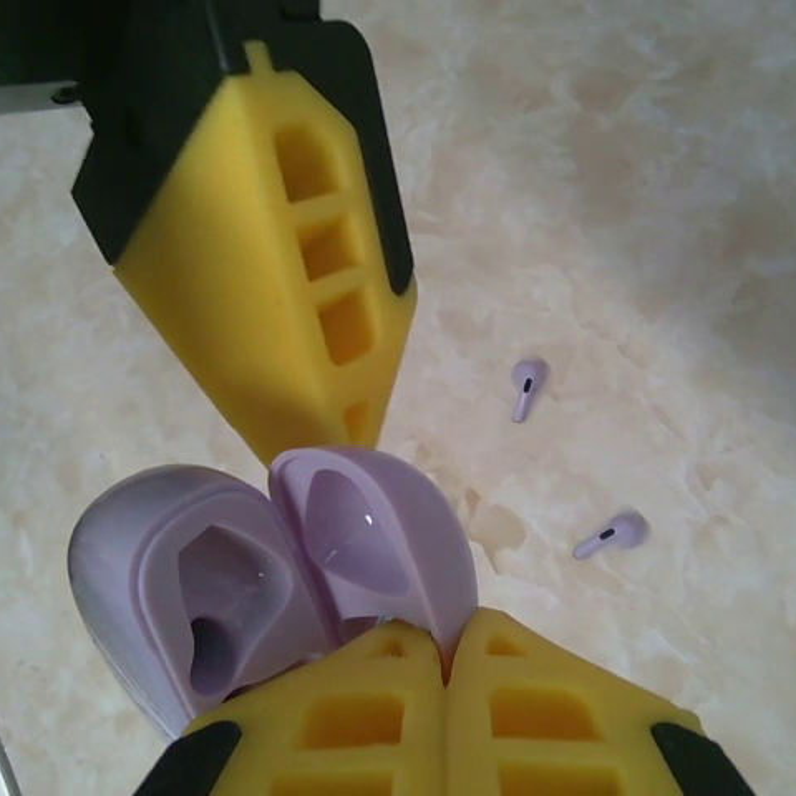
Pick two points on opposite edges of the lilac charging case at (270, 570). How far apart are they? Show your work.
Physical size: about 4.6 cm
Opposite edges: (87, 626), (453, 515)
Size in the image = sqrt((453 - 87)^2 + (626 - 515)^2) = 382 px
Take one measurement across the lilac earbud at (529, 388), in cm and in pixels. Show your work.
Physical size: about 2.7 cm
Opposite edges: (529, 360), (529, 410)
Size in the image = 410 - 360 = 50 px
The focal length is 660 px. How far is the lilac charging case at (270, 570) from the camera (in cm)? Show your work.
Depth = focal length * physical size / size in the image = 660 * 4.6 / 382 = 7.9 cm
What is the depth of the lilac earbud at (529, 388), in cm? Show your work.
Depth = focal length * physical size / size in the image = 660 * 2.7 / 50 = 35.6 cm
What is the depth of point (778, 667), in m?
0.289
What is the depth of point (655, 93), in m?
0.395
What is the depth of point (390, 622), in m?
0.088
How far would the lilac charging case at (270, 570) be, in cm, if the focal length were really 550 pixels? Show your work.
Depth = focal length * physical size / size in the image = 550 * 4.6 / 382 = 6.6 cm
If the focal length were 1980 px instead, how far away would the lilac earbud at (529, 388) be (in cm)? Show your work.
Depth = focal length * physical size / size in the image = 1980 * 2.7 / 50 = 106.9 cm
